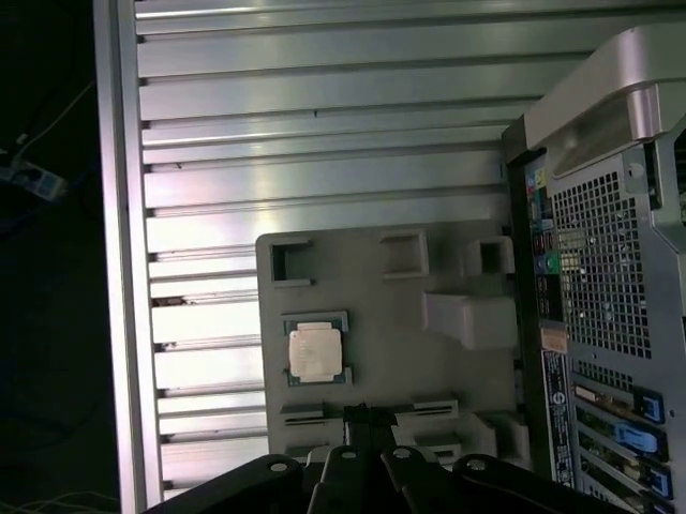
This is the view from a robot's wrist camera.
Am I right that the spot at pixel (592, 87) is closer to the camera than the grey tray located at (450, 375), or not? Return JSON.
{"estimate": true}

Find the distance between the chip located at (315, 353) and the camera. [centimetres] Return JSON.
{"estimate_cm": 35.1}

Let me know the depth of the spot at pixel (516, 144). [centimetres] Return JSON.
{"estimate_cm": 34.5}

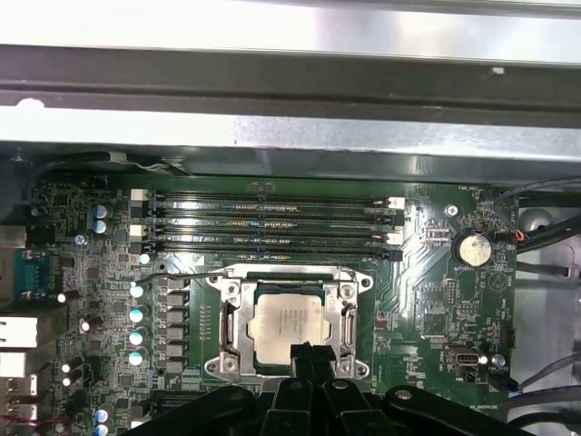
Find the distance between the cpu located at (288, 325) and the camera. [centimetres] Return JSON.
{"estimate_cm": 21.9}

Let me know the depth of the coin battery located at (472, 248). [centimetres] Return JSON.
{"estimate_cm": 22.2}

